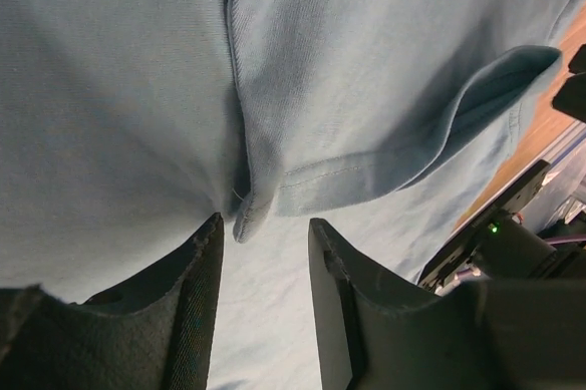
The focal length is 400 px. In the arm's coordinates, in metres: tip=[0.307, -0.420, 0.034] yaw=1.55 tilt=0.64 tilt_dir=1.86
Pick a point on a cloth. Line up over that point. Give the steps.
Cloth: pixel (157, 77)
Spot straight below the gripper: (260, 209)
Gap right in the image ≈ -0.027 m
Gap up in the image ≈ 0.060 m
Image right, in the arm's axes = (cos(yaw), sin(yaw)) = (cos(1.55), sin(1.55)) = (0.021, 1.000)
Image up, in the arm's axes = (-sin(yaw), cos(yaw)) = (-1.000, 0.021)
Move = gap right × image right + gap up × image up = -0.027 × (0.021, 1.000) + 0.060 × (-1.000, 0.021) = (-0.061, -0.026) m
Goal = tip + move = (0.307, -0.420) + (-0.061, -0.026) = (0.246, -0.446) m
Distance to move = √((-0.061)² + (-0.026)²) = 0.066 m
Already lined up (within 0.02 m)? 0.066 ≥ 0.02, so no
